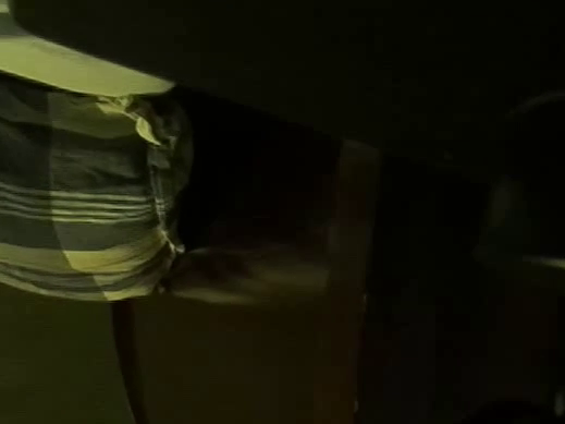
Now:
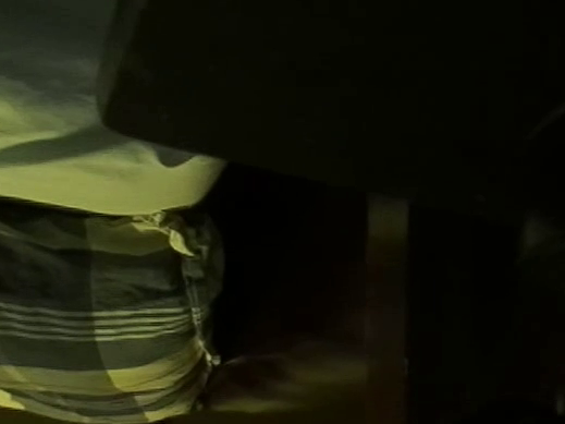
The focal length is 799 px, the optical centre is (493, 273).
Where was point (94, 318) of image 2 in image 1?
[51, 198]
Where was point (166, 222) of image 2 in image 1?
[133, 108]
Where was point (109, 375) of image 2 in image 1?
[65, 255]
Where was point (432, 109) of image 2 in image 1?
[402, 72]
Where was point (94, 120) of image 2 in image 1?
out of view
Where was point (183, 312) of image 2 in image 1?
[146, 201]
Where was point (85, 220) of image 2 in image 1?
[47, 94]
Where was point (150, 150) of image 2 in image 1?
hidden
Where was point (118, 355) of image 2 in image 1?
[75, 237]
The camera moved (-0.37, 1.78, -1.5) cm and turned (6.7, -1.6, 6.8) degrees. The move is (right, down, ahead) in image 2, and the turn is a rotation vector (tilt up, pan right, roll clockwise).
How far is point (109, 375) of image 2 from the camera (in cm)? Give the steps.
In image 1: (65, 255)
Lens distortion: small
Without the rotation = (65, 255) rotated by (-6.7, 1.6, -6.8) degrees = (96, 397)
Shift in y = 397 − 375 = 22 px
Pixels from centre = 397 − 273 = 124 px
Depth = (focal length × move down − pixels from centre × move ahead) / shift = (799 × 1.78 − 124 × (-1.5)) / 22 = (1422.22 − (-186)) / 22 = 1608.22 / 22 = 73.1 cm
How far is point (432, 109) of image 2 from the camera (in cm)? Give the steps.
In image 1: (402, 72)
Lens distortion: small
Without the rotation = (402, 72) rotated by (-6.7, 1.6, -6.8) degrees = (409, 180)
Shift in y = 180 − 109 = 71 px
Pixels from centre = 180 − 273 = -93 px
Depth = (focal length × move down − pixels from centre × move ahead) / shift = (799 × 1.78 − (-93) × (-1.5)) / 71 = (1422.22 − 139.5) / 71 = 1282.72 / 71 = 18.1 cm
